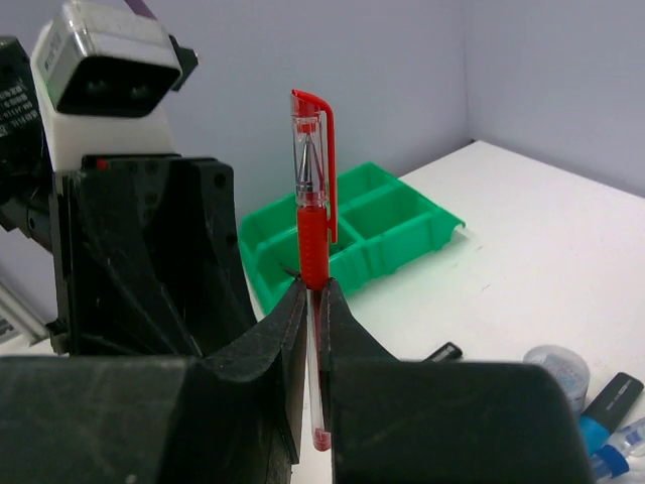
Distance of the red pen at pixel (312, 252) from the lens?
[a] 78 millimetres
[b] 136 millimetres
b
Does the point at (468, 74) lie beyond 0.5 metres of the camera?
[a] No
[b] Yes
b
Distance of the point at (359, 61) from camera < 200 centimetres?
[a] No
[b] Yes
b
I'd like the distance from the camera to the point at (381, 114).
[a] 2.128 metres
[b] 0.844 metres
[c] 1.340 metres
b
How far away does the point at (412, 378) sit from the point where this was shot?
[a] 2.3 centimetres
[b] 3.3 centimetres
b
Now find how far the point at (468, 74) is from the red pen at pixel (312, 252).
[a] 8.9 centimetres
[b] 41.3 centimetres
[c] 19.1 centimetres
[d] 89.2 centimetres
d
